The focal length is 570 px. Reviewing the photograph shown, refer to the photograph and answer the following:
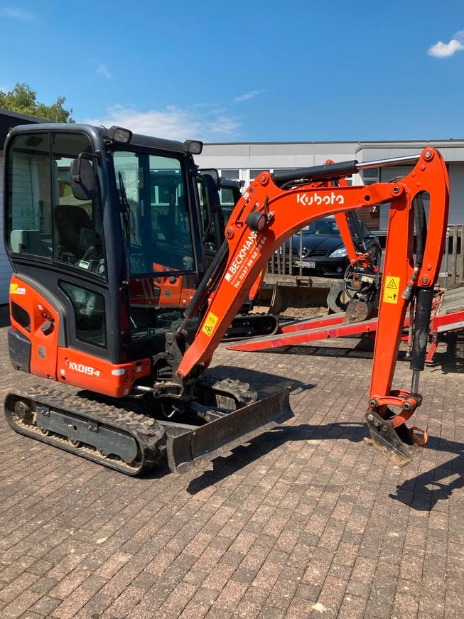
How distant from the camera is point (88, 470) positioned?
4.96 m

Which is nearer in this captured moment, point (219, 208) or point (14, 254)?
point (14, 254)

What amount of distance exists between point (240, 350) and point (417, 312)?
5.26 meters

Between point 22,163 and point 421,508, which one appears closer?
point 421,508

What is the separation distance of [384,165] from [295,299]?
792 cm

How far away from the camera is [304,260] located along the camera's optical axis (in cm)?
1363

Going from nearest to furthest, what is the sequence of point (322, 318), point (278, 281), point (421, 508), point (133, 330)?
point (421, 508) < point (133, 330) < point (322, 318) < point (278, 281)

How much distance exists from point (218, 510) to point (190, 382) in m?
1.35

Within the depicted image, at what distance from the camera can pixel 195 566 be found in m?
3.59

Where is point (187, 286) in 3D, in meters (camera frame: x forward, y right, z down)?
(5.53, -0.44, -0.23)

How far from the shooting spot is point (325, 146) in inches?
1201

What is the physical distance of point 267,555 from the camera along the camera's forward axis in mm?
3711

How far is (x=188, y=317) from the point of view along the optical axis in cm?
520

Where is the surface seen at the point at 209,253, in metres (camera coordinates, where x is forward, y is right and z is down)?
(10.47, -0.41, -1.04)

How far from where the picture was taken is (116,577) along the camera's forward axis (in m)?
3.49

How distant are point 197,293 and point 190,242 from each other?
0.71 metres

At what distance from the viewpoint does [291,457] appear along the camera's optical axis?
5.21 meters

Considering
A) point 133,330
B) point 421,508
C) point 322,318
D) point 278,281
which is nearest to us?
point 421,508

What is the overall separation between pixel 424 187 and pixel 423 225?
27cm

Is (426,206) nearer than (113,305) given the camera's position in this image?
No

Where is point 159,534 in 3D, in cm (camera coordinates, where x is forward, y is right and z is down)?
(395, -51, 158)

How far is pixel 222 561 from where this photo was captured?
3.65 metres

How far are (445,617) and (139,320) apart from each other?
10.8ft
